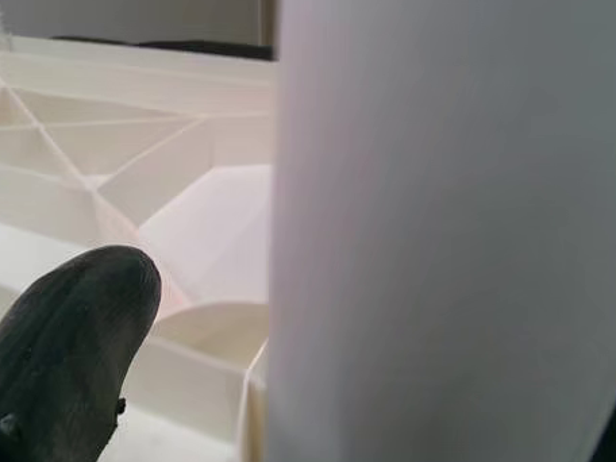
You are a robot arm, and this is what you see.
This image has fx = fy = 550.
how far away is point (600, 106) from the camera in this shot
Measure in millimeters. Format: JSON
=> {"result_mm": 47}
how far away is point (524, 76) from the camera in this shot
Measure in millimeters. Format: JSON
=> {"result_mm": 47}
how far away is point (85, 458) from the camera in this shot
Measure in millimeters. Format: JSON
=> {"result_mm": 70}
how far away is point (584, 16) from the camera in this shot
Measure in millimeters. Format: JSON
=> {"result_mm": 45}
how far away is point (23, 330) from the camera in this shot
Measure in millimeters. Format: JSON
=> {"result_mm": 65}
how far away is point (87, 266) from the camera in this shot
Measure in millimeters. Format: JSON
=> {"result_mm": 81}
